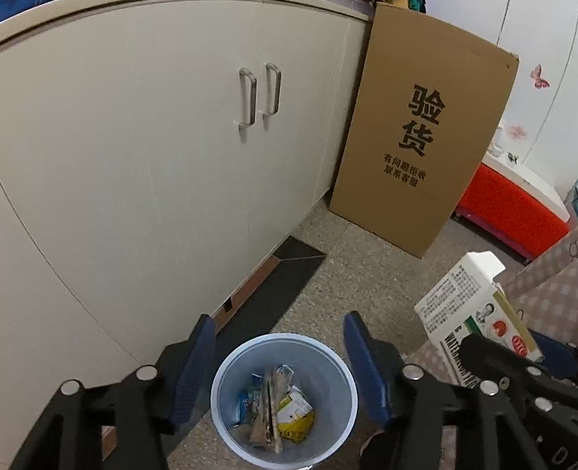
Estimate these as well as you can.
How far does the spot at pixel (x=328, y=222) sit from the spot at pixel (x=219, y=111)?
(A) 34.4 cm (B) 75.8 cm (C) 166.6 cm
B
Compute the norm of the vector from the spot at pixel (x=197, y=98) to the spot at pixel (x=188, y=71).
(A) 1.6 cm (B) 2.6 cm (C) 4.3 cm (D) 1.0 cm
C
what is distance of the spot at pixel (x=142, y=281) to the camera
(A) 37.1 cm (B) 17.6 cm (C) 12.1 cm (D) 25.6 cm
A
Given the spot at pixel (x=197, y=98) and the spot at pixel (x=219, y=111), return the one closer to the camera.
(A) the spot at pixel (x=219, y=111) (B) the spot at pixel (x=197, y=98)
B
Please tell me whether the spot at pixel (x=328, y=222) or the spot at pixel (x=204, y=42) is farther from the camera.
(A) the spot at pixel (x=328, y=222) (B) the spot at pixel (x=204, y=42)
A
What's the z-distance of the spot at pixel (x=188, y=71) from the camera?
(A) 45.4 cm (B) 26.8 cm
B
